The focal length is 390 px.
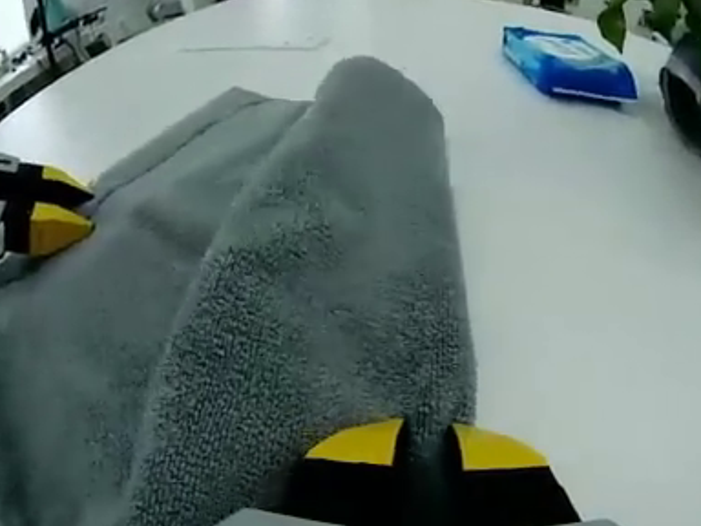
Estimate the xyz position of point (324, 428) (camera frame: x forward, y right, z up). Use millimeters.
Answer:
(106, -9, -48)

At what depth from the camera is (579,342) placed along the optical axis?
0.456ft

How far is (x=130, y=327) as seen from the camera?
148 mm

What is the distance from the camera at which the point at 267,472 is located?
98 mm

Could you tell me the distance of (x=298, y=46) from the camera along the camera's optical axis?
44.8 centimetres

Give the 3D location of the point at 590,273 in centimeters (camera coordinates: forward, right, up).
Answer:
(16.3, 11.7, -0.6)

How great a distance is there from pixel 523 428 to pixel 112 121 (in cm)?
46.5

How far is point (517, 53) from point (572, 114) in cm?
11.9

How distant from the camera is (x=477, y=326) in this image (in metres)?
0.153

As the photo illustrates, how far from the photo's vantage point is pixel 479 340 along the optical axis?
5.82 inches

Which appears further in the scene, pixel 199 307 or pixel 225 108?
pixel 225 108

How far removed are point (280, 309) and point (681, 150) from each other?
35.0 centimetres

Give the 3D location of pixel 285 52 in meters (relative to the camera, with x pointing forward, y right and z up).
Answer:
(0.437, -0.093, 0.266)

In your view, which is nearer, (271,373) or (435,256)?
(271,373)

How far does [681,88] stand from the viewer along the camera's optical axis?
212 mm

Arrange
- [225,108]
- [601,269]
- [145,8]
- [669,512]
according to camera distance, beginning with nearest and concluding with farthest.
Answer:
1. [669,512]
2. [601,269]
3. [225,108]
4. [145,8]

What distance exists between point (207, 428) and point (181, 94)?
0.392 metres

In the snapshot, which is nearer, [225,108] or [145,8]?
[225,108]

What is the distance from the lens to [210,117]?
0.285 meters

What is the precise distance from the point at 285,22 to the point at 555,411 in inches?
26.97

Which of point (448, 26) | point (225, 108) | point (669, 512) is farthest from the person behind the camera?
point (448, 26)

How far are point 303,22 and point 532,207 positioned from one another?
0.554m

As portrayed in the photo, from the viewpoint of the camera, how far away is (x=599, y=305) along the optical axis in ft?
0.491
